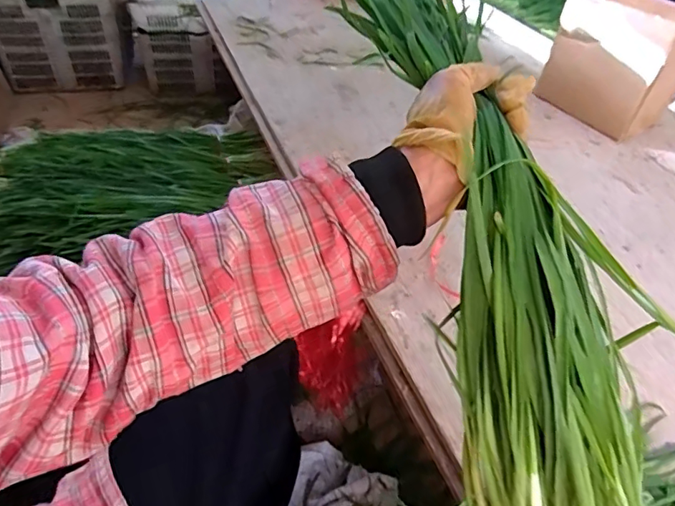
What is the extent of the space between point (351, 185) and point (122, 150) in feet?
2.866

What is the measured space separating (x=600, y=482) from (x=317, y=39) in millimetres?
1179

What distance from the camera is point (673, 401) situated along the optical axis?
574 millimetres

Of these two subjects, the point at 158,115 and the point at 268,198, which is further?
the point at 158,115

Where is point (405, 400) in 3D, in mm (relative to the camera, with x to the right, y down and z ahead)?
(75, 165, 568)

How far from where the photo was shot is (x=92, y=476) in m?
0.436

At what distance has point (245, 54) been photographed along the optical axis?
1185mm

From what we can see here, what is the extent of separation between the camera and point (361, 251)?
30.5cm

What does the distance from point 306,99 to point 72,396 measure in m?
0.927

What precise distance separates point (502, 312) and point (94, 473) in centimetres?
38.1

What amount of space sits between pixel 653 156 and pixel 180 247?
3.269 ft

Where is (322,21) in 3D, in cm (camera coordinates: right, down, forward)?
(-4.1, -60.2, 128.1)

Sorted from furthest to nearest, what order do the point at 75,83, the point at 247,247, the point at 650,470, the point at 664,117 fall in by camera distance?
the point at 75,83, the point at 664,117, the point at 650,470, the point at 247,247

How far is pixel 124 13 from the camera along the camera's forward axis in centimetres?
148.4

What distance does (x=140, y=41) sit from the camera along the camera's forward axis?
154.9cm

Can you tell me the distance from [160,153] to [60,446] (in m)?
0.883

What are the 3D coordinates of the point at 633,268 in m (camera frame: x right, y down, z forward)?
(0.418, 0.021, 0.729)

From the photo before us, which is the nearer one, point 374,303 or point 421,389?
point 421,389

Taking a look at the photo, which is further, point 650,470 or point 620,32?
point 620,32

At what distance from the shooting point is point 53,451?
259mm

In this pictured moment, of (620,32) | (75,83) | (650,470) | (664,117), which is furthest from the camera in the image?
(75,83)

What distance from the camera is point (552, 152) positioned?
94.7cm

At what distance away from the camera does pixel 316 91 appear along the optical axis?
1.094 metres
